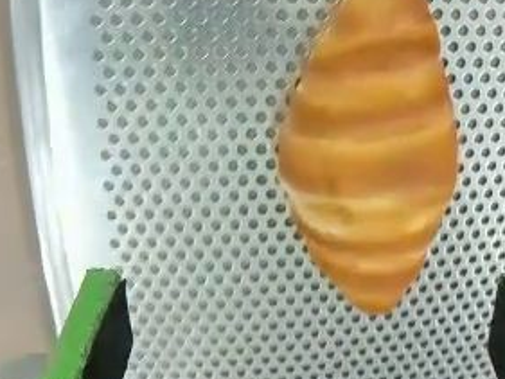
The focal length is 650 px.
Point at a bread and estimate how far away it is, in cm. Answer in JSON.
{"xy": [367, 142], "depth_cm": 23.0}
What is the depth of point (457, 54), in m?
0.27
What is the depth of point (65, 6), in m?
0.24
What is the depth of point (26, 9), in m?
0.23
